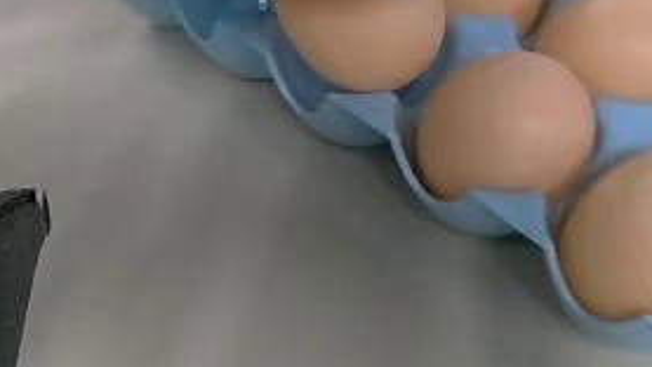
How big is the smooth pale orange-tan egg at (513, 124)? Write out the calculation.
Physical size: about 4.3 cm
Edges: (416, 129), (595, 120)
Size in the image = sqrt((595 - 416)^2 + (129 - 120)^2) = 179 px
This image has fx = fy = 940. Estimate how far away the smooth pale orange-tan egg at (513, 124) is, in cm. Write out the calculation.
Distance from the camera = focal length * physical size / size in the image = 940 * 4.3 / 179 = 22.6 cm
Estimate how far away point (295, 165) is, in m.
0.274
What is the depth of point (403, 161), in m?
0.229
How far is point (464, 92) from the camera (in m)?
0.228
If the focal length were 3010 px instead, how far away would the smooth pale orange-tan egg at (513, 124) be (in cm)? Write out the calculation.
Distance from the camera = focal length * physical size / size in the image = 3010 * 4.3 / 179 = 72.3 cm
